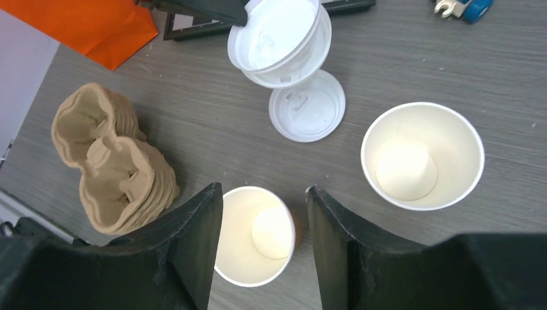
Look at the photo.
**Range to pixel (268,138) (cm)? Just the number.**
36.7

**If I'm looking through this camera, how far away is pixel (400,133) (cm)? Just the number.**
27.8

**In the actual world, pixel (531,130) is how far from pixel (87,126) (cm)? Just the number.**
55.0

**Could you estimate how far pixel (87,126) is from the camera (cm)? Just the number.**
41.2

**does pixel (531,130) sit closer to the lens than pixel (126,172) does**
Yep

**need distance pixel (194,28) to pixel (400,133)
Measure in cm. Just the number.**
33.6

**What's the range from the camera to pixel (224,129) (cm)? Just the number.**
39.2

**dist pixel (224,129) to pixel (126,172) (cm)? Just the number.**
14.2

